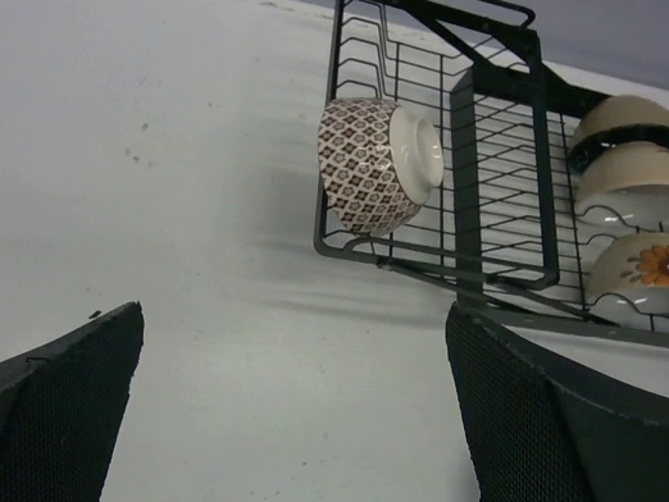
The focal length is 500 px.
**How far is the spot at (112,128) located from the spot at (232,387), in cm?**
I'd say 27.6 centimetres.

**From where the camera is, is the spot at (232,387) the more distant one compared to the spot at (262,190)?**
No.

**Is it the spot at (112,128) or the spot at (582,226) that's closer to the camera?**
The spot at (112,128).

